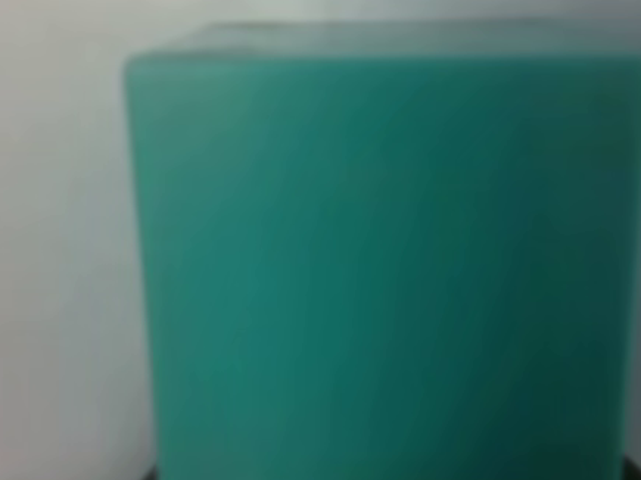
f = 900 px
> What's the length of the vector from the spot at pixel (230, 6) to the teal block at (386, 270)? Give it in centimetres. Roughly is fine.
That's roughly 4 centimetres.
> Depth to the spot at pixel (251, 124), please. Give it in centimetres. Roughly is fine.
Roughly 8 centimetres from the viewpoint.
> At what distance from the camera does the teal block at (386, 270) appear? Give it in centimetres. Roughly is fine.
Depth: 8 centimetres.
